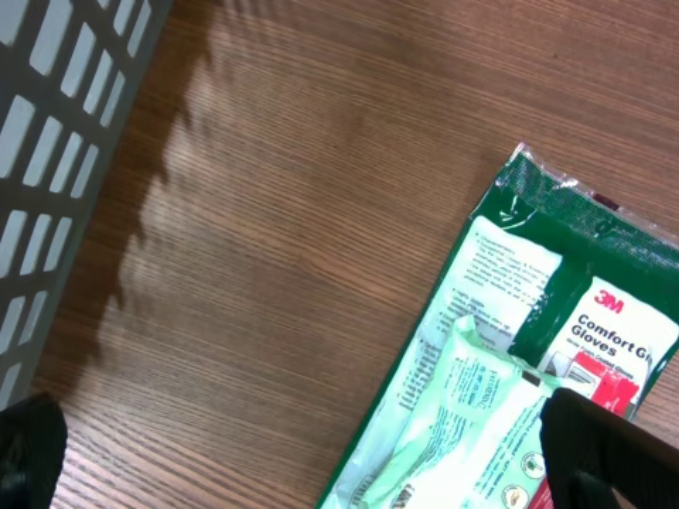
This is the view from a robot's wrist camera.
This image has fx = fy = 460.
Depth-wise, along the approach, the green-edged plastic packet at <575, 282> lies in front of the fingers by 5.9 inches.
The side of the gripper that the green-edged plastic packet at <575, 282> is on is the right.
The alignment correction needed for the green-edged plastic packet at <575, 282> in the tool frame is 5.9 inches to the right and 2.1 inches down.
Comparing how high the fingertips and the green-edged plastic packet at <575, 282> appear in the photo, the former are lower.
